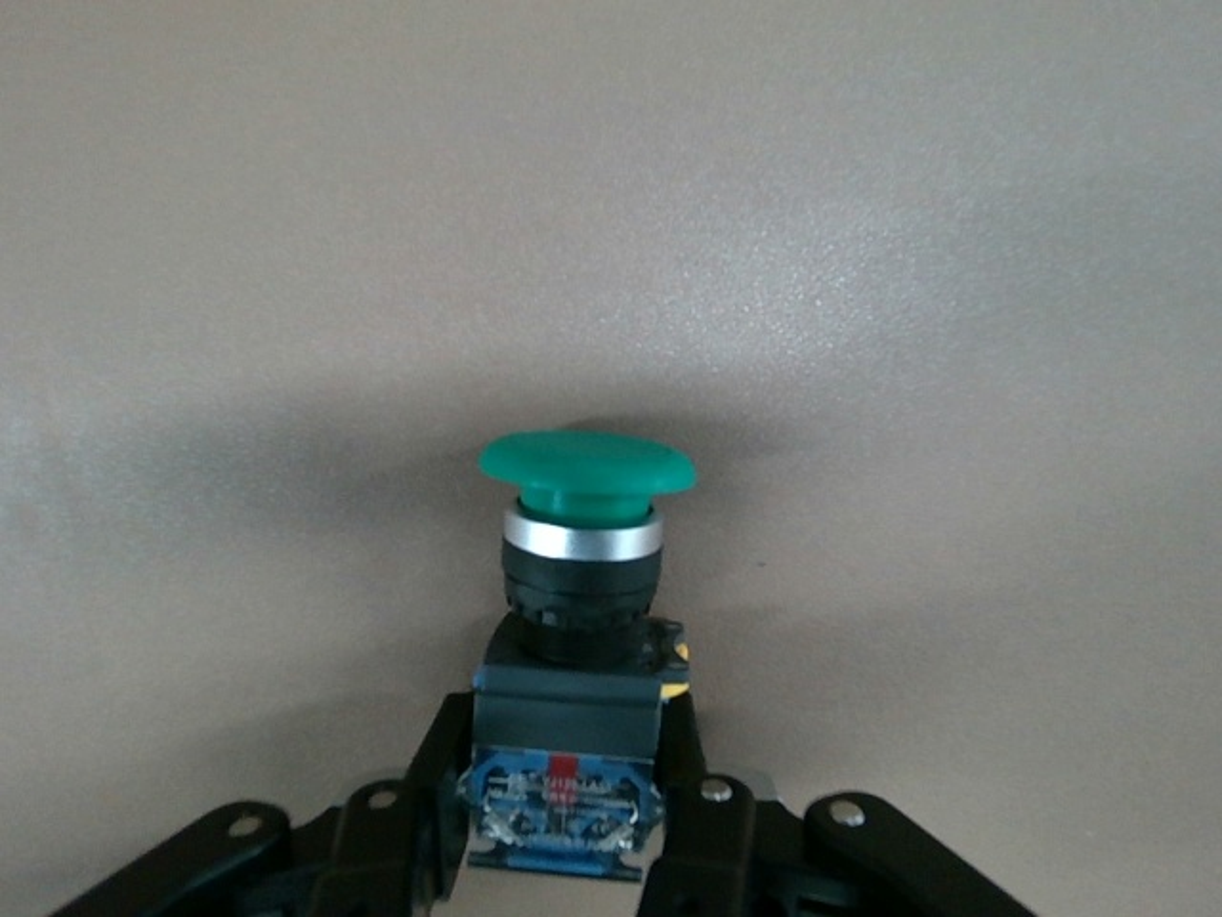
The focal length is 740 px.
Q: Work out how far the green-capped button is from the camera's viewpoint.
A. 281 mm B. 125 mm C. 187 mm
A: B
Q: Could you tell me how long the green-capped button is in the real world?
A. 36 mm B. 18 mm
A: A
